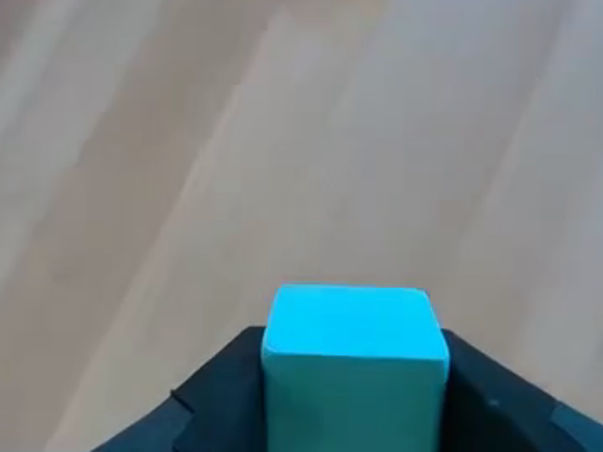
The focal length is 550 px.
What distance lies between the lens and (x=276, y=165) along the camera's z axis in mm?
288

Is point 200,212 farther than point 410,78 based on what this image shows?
No

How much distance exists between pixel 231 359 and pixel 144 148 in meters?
0.207

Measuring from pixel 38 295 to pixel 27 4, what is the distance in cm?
14.0

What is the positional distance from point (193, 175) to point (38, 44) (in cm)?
9.6

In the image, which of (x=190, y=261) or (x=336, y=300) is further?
(x=190, y=261)

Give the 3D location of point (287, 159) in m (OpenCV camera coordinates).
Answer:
(-0.008, -0.034, 0.289)

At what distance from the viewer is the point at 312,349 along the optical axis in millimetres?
87

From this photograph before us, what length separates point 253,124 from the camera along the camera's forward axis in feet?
0.941

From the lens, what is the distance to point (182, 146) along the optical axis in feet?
0.912

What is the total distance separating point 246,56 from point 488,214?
6.23 inches

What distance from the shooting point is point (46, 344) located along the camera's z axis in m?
0.255

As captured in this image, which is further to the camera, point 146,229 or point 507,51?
point 507,51

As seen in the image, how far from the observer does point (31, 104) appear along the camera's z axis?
264 millimetres

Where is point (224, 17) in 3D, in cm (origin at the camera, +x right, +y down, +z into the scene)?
(-4.0, -10.7, 28.9)

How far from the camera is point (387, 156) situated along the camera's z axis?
0.301 metres

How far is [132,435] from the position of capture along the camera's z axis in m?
0.063

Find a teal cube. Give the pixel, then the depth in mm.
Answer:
(356, 393), 87 mm
